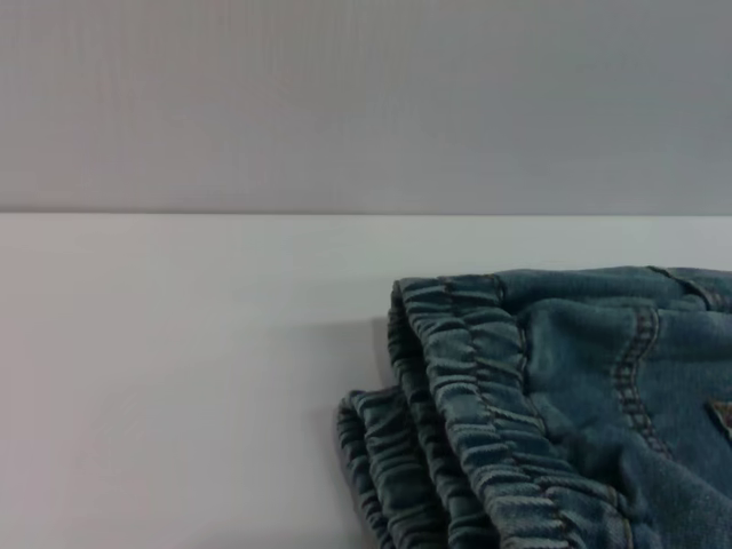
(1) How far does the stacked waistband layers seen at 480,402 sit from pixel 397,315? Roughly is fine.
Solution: 2 inches
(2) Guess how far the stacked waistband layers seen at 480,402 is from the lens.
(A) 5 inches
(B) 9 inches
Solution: (B) 9 inches
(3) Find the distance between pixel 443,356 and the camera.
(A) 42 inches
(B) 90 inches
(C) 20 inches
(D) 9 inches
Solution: (D) 9 inches
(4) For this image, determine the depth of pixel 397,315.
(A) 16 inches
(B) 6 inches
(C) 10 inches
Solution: (C) 10 inches
